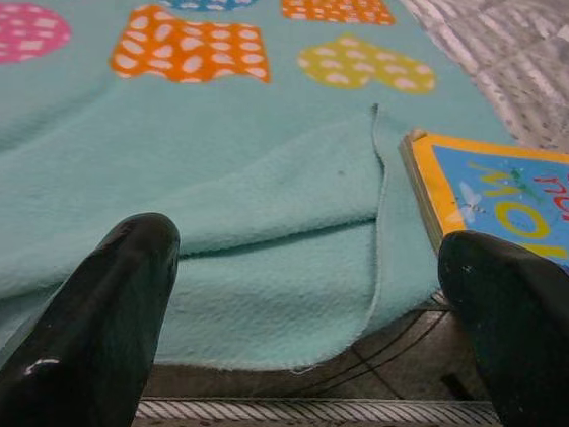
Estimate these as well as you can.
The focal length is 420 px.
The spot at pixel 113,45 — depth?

Roughly 366 millimeters

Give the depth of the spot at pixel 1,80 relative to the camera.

Roughly 300 millimeters

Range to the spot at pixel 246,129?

Roughly 291 millimeters

